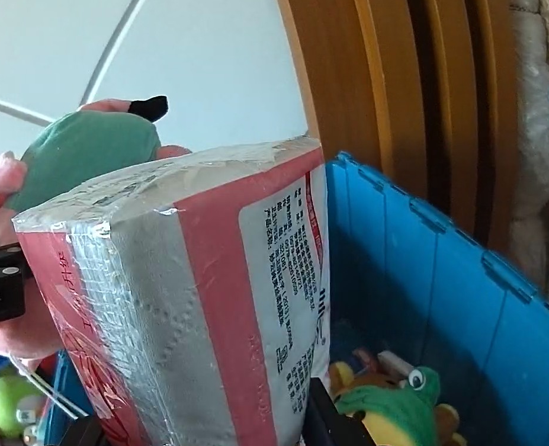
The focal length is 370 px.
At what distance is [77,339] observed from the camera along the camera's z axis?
0.071 metres

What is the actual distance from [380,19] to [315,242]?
520mm

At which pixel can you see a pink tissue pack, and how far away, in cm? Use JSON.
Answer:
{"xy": [201, 323], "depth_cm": 6.5}

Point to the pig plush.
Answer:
[89, 151]

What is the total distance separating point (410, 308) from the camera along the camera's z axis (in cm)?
39.7

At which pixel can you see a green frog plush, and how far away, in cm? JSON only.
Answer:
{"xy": [396, 406], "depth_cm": 23.8}

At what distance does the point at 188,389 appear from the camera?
6.6 cm

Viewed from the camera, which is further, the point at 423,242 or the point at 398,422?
the point at 423,242

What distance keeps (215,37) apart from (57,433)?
0.604 metres

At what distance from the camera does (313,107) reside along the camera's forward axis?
1.863 feet

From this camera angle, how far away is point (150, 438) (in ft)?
0.232

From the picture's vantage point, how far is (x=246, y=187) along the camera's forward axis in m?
0.073

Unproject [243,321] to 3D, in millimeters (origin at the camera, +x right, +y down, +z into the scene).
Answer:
(-6, 20, 73)

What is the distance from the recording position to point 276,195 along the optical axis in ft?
0.271

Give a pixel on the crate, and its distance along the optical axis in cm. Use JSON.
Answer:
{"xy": [491, 311], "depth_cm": 26.2}

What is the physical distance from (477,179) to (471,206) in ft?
0.214

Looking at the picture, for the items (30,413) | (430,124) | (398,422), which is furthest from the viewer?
(430,124)

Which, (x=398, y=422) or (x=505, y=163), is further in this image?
(x=505, y=163)

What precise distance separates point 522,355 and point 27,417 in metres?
0.683

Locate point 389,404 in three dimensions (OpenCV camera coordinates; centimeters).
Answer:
(9.1, 13.0, 24.1)

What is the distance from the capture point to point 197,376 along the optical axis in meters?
0.066
